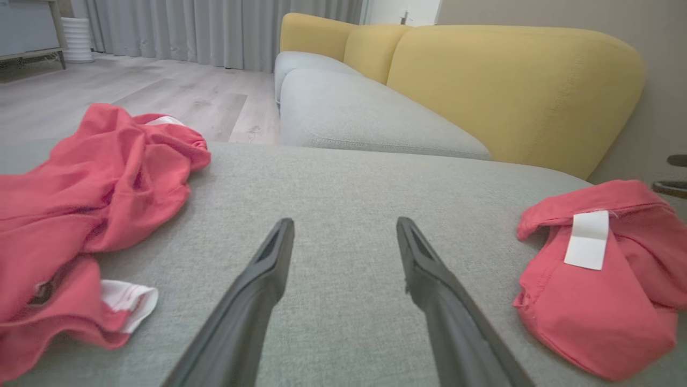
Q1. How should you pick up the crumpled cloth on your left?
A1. pinch a raised fold and lift gently

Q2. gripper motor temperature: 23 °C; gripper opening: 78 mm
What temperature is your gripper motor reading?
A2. My gripper motor is reading 23 °C.

Q3. From where the camera stands, is the surface at (x=343, y=35) or the yellow backrest @ (x=510, y=80) closer?
A3. yellow backrest @ (x=510, y=80)

Q4. Checking: how far is the surface at (x=560, y=160) from my camera right now, in centimetres? Number only.
A4. 71.6

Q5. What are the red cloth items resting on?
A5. a grey upholstered surface

Q6. Give me the range from the camera to the surface at (x=308, y=83). Answer in centimetres. Number only.
A6. 102.8

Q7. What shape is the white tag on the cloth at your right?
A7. roughly rectangular

Q8. What's the camera's distance to the surface at (x=219, y=226), in centimetres? Number only.
A8. 21.5

